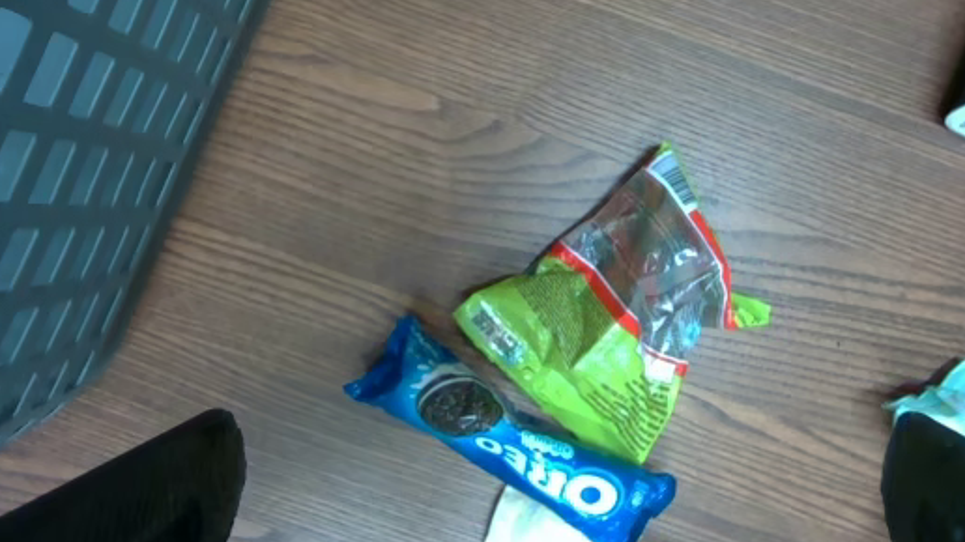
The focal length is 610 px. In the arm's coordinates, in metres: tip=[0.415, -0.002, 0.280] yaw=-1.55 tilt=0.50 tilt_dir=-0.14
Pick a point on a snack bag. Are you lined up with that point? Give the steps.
Snack bag: at (586, 324)
Going straight down, the gripper lands at: (512, 308)
Gap right in the image ≈ 0.042 m
Gap up in the image ≈ -0.009 m
Image right, in the arm's axes = (cos(yaw), sin(yaw)) = (cos(-1.55), sin(-1.55)) = (0.021, -1.000)
Image up, in the arm's axes = (-sin(yaw), cos(yaw)) = (1.000, 0.021)
Move = gap right × image right + gap up × image up = 0.042 × (0.021, -1.000) + (-0.009) × (1.000, 0.021) = (-0.008, -0.042) m
Goal = tip + move = (0.415, -0.002) + (-0.008, -0.042) = (0.407, -0.044) m
Distance to move = √((-0.008)² + (-0.042)²) = 0.043 m
Lined up (within 0.02 m)? 0.043 ≥ 0.02, so no
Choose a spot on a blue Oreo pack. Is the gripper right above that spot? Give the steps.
Blue Oreo pack: at (421, 385)
Going straight down, the gripper lands at: (512, 308)
Gap right in the image ≈ -0.050 m
Gap up in the image ≈ -0.044 m
Image right, in the arm's axes = (cos(yaw), sin(yaw)) = (cos(-1.55), sin(-1.55)) = (0.021, -1.000)
Image up, in the arm's axes = (-sin(yaw), cos(yaw)) = (1.000, 0.021)
Move = gap right × image right + gap up × image up = -0.050 × (0.021, -1.000) + (-0.044) × (1.000, 0.021) = (-0.045, 0.049) m
Goal = tip + move = (0.415, -0.002) + (-0.045, 0.049) = (0.370, 0.047) m
Distance to move = √((-0.045)² + 0.049²) = 0.067 m
Lined up (within 0.02 m)? 0.067 ≥ 0.02, so no
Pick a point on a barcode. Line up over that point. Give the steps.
Barcode: at (666, 171)
Going straight down, the gripper lands at: (512, 308)
Gap right in the image ≈ 0.089 m
Gap up in the image ≈ 0.080 m
Image right, in the arm's axes = (cos(yaw), sin(yaw)) = (cos(-1.55), sin(-1.55)) = (0.021, -1.000)
Image up, in the arm's axes = (-sin(yaw), cos(yaw)) = (1.000, 0.021)
Move = gap right × image right + gap up × image up = 0.089 × (0.021, -1.000) + 0.080 × (1.000, 0.021) = (0.082, -0.087) m
Goal = tip + move = (0.415, -0.002) + (0.082, -0.087) = (0.497, -0.089) m
Distance to move = √(0.082² + (-0.087)²) = 0.120 m
Already lined up (within 0.02 m)? 0.120 ≥ 0.02, so no
